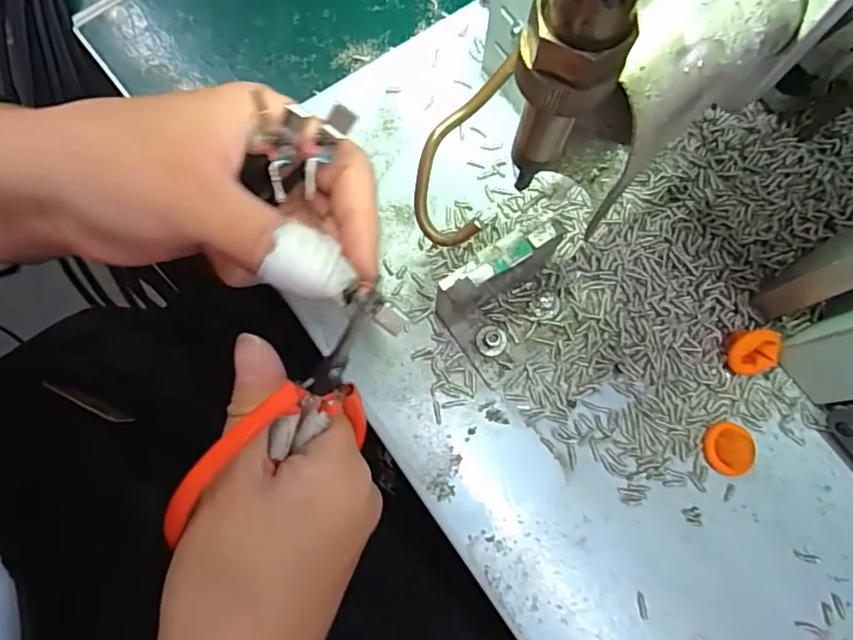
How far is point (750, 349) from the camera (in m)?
0.22
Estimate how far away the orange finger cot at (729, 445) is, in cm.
21.5
